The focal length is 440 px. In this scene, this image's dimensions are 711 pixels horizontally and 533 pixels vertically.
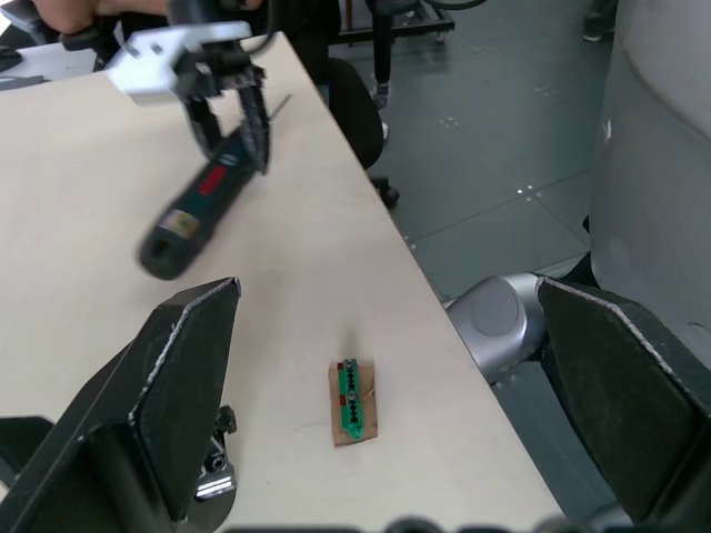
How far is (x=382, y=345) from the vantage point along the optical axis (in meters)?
0.300

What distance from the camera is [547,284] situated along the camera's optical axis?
0.321ft

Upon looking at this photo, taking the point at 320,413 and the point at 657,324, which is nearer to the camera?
the point at 657,324

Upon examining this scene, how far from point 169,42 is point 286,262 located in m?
0.170

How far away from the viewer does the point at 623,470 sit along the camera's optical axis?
72mm

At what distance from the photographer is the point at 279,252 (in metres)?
0.360

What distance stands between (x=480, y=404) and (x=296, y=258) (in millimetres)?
177

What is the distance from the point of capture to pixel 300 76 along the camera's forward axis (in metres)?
0.530

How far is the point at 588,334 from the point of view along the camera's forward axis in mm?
80

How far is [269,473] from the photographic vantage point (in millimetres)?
255

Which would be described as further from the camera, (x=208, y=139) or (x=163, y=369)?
(x=208, y=139)

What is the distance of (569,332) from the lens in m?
0.086

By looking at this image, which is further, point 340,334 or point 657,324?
point 340,334

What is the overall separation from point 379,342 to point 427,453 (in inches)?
3.08

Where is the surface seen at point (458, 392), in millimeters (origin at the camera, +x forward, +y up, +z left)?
(274, -83, -68)

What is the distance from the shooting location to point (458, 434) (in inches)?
10.16

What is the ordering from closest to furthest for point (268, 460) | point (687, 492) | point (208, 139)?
point (687, 492)
point (268, 460)
point (208, 139)

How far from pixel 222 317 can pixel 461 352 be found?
0.760 feet

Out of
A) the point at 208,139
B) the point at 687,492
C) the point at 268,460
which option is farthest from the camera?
the point at 208,139

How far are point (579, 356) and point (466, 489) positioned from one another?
0.191 m

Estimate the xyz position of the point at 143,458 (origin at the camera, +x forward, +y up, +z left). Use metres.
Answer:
(0.060, -0.027, 0.029)

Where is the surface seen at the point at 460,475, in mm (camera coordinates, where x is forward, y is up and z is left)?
(244, -121, -63)

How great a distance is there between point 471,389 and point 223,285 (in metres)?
0.223
